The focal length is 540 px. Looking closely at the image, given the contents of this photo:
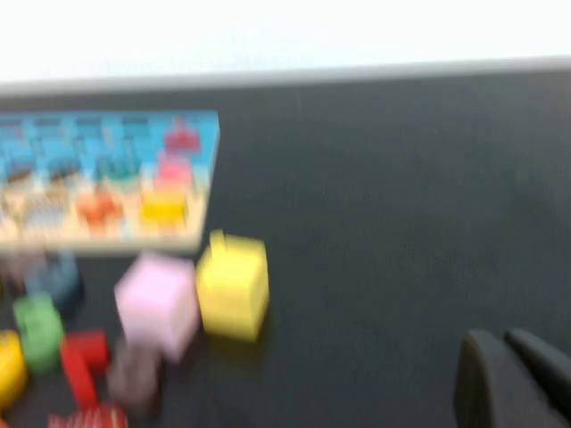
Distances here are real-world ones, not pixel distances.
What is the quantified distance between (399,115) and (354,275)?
24.8cm

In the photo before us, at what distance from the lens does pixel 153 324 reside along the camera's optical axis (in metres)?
0.335

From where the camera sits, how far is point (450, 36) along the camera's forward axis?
644 millimetres

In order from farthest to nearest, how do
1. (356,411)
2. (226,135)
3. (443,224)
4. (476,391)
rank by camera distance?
(226,135) > (443,224) > (356,411) > (476,391)

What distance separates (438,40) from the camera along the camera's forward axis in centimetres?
64.7

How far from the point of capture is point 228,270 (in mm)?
350

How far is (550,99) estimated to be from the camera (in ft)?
1.989

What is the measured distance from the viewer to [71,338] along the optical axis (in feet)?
1.166

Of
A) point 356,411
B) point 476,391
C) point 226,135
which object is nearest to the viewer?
point 476,391

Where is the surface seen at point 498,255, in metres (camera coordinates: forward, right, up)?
(0.414, 0.168, -0.027)

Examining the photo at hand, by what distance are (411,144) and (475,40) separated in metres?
0.212

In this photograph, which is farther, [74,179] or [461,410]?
[74,179]

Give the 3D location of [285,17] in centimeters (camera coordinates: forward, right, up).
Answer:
(61.6, 0.8, 23.1)

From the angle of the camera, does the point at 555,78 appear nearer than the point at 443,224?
No

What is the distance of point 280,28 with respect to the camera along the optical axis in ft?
2.046

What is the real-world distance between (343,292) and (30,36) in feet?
1.539

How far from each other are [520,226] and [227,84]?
36.0 centimetres

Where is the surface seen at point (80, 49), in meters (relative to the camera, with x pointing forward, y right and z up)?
(0.620, -0.225, 0.195)

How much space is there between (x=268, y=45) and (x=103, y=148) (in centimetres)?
23.4

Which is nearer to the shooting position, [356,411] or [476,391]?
[476,391]

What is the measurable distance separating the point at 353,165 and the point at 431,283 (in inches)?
6.17

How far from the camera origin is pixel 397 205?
1.511 ft

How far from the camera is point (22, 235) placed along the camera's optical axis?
42.8 cm
